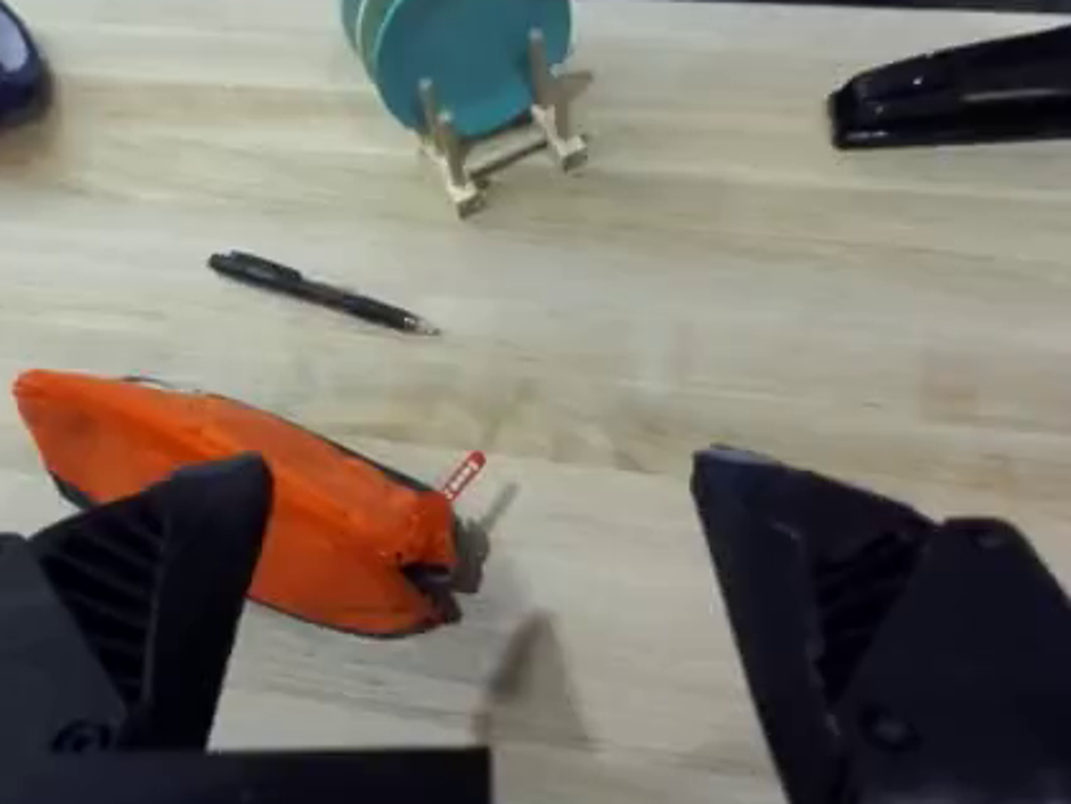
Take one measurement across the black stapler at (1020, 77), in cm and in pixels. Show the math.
True size ≈ 5.9 cm
Edge pixels: (1019, 36), (1024, 141)
Size in pixels = √((1024 − 1019)² + (141 − 36)²) = 105 px
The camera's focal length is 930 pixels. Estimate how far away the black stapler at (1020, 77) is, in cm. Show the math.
Distance from the camera = focal length × true size ÷ size in pixels = 930 × 5.9 ÷ 105 = 52.3 cm
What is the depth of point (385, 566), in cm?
39.7
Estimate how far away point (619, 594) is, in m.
0.453
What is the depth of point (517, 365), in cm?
50.5
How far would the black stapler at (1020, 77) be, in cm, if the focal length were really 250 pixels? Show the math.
Distance from the camera = focal length × true size ÷ size in pixels = 250 × 5.9 ÷ 105 = 14.0 cm
